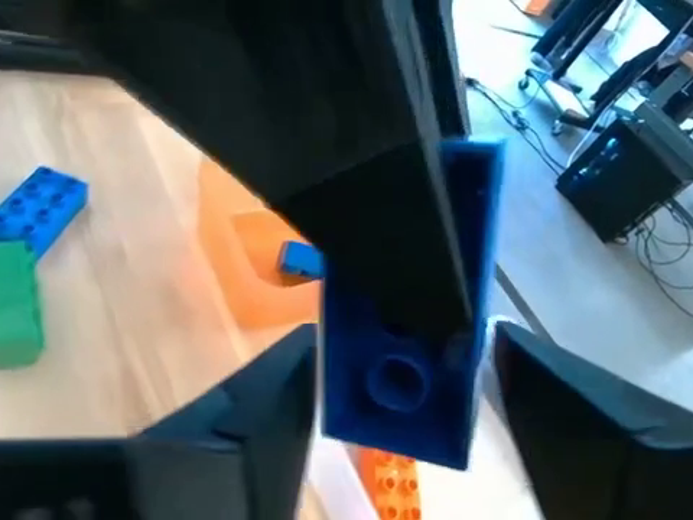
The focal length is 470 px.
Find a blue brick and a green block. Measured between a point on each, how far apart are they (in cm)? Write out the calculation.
Blue brick: pixel (298, 259), depth ≈ 35.7 cm
Green block: pixel (13, 293), depth ≈ 24.9 cm
Gap across the image ≈ 13.9 cm
Depth gap = 35.7 − 24.9 = 10.8 cm
Total distance = √(gap across the image² + depth gap²) = √(13.9² + 10.8²) = 17.6 cm
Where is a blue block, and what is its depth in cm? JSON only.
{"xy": [32, 215], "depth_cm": 29.1}
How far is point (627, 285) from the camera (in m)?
2.444
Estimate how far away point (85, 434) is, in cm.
25.2
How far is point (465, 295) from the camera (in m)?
0.083
